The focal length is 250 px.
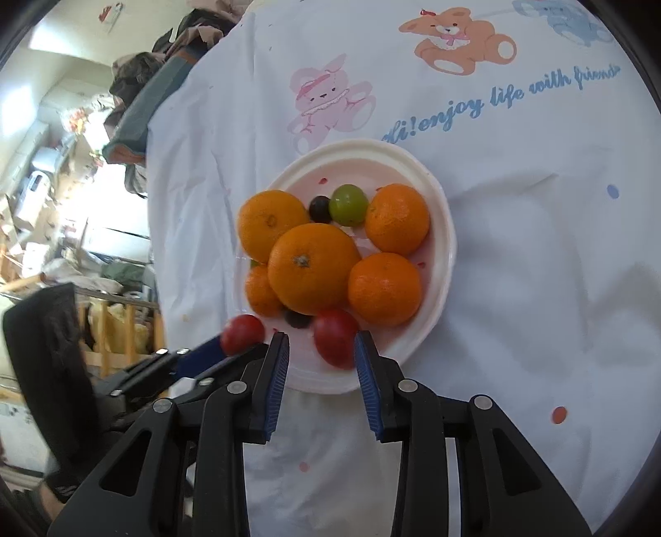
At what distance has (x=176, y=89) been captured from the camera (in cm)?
44.2

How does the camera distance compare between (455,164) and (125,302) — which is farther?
(125,302)

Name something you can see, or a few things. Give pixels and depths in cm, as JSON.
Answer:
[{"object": "dark grape", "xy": [320, 207], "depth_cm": 20.2}]

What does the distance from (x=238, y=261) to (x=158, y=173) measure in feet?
1.020

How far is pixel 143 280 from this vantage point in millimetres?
1860

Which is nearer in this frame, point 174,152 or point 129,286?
point 174,152

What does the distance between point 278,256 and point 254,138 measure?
0.218 meters

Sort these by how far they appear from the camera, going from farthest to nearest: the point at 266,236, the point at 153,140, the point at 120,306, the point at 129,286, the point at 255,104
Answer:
the point at 129,286 > the point at 120,306 > the point at 153,140 > the point at 255,104 > the point at 266,236

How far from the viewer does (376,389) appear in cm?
7.6

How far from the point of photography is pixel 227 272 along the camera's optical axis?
0.263m

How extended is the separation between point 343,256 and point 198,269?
0.693ft

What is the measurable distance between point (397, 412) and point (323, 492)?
15.5cm

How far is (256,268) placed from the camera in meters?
0.202

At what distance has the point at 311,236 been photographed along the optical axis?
0.507 ft

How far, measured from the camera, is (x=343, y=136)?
21.1cm

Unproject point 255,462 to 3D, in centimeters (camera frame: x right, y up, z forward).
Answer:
(-6.4, -18.5, 19.4)

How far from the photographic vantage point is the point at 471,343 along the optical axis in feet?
0.392

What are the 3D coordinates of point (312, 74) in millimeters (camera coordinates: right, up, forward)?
(-10, 256, 252)
